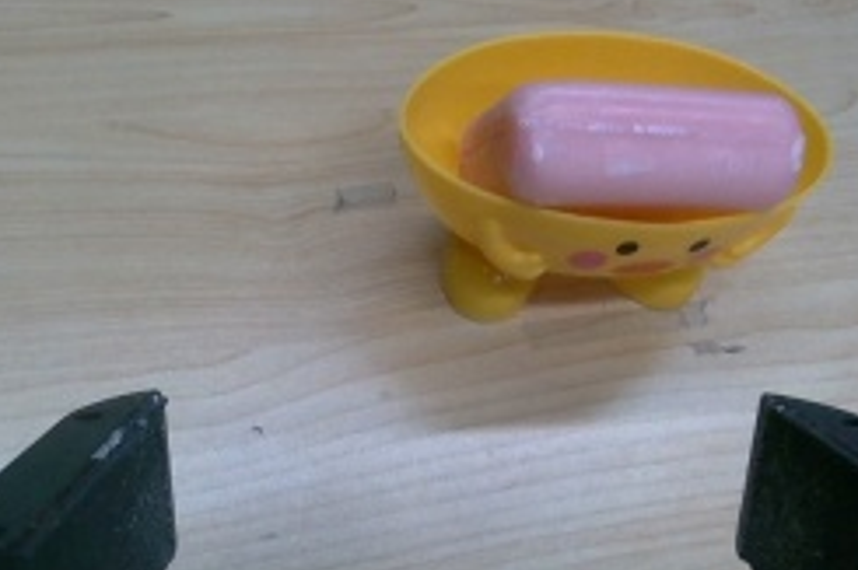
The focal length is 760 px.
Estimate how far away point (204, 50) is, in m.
0.281
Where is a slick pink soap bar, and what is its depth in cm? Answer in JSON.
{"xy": [579, 145], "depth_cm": 17.6}
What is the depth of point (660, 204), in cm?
18.7
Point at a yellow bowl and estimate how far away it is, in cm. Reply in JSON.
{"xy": [516, 243], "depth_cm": 19.8}
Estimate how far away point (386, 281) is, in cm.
24.0
